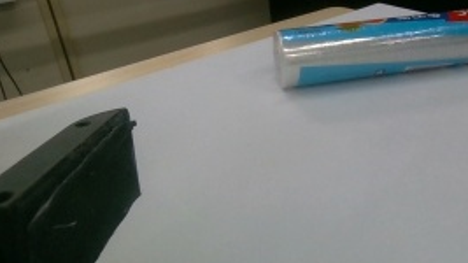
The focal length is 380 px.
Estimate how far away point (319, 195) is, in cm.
25.2
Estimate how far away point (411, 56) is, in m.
0.389
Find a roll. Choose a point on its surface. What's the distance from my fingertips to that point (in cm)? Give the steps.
Where the fingertips would meet: pixel (314, 122), depth ≈ 11.4 cm
Roll: pixel (411, 42), depth ≈ 38.4 cm
Ahead = object depth - fingertip depth = 38.4 - 11.4 = 27.0 cm
Right of the fingertips ≈ 12.0 cm
Down from the fingertips ≈ -6.2 cm
Straight-line distance = sqrt(ahead^2 + right^2 + down^2) = sqrt(27.0^2 + 12.0^2 + (-6.2)^2) = 30.2 cm
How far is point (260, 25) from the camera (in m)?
1.963
